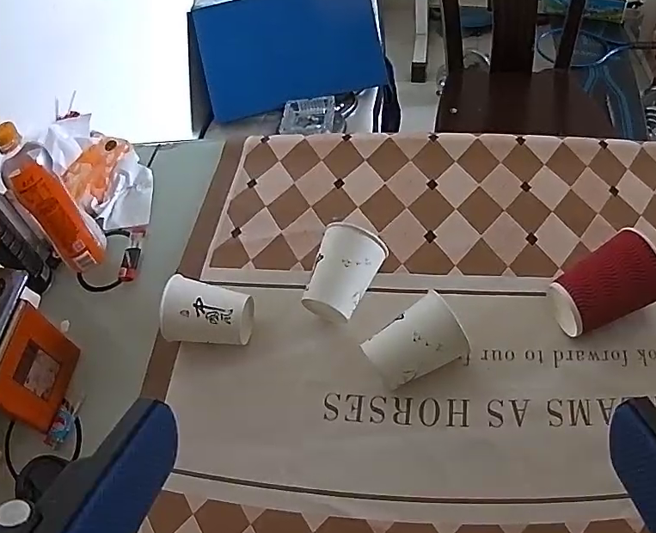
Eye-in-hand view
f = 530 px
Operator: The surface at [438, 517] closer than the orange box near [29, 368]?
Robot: yep
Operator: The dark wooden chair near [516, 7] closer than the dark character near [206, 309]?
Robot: nope
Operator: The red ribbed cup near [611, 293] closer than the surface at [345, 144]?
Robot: yep
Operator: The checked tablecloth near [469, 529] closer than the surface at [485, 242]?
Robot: yep
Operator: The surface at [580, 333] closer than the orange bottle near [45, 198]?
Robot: yep
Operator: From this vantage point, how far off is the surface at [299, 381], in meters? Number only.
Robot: 0.530
